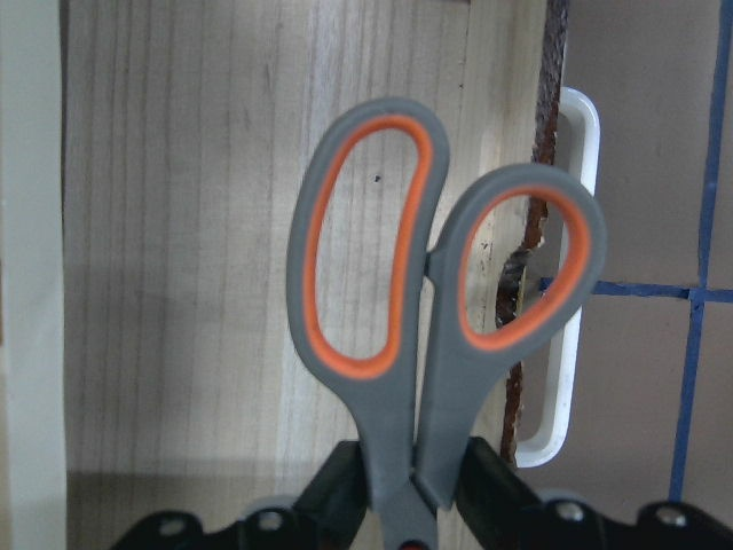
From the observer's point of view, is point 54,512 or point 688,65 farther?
point 688,65

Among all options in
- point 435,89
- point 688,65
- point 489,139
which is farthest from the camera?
point 688,65

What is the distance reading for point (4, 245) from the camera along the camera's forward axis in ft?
0.467

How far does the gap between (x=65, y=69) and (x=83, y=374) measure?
141 millimetres

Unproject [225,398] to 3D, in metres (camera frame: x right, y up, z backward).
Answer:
(-0.070, -0.060, -0.260)

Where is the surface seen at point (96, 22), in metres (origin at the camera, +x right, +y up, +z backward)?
(-0.122, 0.113, -0.238)

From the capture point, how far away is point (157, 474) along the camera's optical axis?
26.0cm

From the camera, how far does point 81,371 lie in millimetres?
252

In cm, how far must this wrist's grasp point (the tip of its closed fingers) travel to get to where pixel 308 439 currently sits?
11.6

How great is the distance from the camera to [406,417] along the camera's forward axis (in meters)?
0.126

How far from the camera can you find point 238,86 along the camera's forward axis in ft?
0.810

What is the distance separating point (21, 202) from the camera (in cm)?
14.8

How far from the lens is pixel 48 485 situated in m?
0.160

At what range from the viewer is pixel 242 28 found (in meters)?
0.245

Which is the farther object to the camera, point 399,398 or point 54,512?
point 54,512

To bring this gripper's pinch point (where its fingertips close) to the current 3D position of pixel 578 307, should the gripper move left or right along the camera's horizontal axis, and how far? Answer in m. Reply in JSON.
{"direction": "right", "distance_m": 0.039}

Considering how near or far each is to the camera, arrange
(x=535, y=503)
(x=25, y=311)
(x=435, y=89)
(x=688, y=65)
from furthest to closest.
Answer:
(x=688, y=65) → (x=435, y=89) → (x=25, y=311) → (x=535, y=503)

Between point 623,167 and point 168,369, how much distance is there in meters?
0.328

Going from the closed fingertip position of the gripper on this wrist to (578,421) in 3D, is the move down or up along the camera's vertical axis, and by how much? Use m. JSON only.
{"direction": "down", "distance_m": 0.051}

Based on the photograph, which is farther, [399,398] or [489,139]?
[489,139]

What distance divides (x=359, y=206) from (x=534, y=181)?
13.8cm

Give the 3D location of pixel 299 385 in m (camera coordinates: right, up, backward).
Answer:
(-0.034, -0.054, -0.263)

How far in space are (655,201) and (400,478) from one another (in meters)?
0.341

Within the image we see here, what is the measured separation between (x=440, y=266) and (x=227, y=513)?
0.206 metres

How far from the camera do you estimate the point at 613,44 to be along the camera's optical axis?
1.220 feet

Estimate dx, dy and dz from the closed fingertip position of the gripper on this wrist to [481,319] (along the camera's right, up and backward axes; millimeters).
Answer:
(36, 39, -67)

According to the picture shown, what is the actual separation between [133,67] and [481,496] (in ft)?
0.757
